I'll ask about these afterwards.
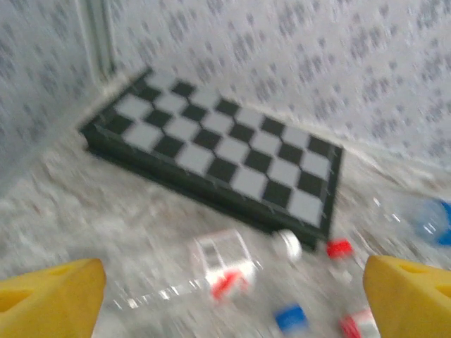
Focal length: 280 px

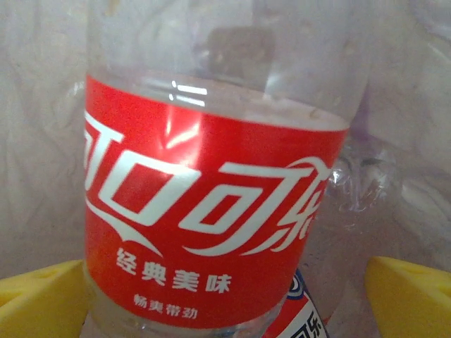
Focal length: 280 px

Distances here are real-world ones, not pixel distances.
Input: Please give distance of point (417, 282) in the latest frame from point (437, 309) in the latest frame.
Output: 0.9 cm.
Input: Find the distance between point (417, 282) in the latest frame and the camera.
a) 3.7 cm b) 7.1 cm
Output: b)
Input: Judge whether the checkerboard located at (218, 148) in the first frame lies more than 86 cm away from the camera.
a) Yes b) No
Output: b)
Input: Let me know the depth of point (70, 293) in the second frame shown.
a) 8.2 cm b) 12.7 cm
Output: a)
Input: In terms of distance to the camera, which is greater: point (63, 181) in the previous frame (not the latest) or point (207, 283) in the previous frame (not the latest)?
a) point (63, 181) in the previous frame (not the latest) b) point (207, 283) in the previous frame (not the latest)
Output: a)
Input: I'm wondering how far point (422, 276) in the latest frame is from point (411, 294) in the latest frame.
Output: 0.7 cm.
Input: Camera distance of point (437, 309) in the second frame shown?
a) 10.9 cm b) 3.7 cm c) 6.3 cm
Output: c)
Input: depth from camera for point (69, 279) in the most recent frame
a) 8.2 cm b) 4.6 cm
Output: a)
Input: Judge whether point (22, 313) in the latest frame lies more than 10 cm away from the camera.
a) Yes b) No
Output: b)
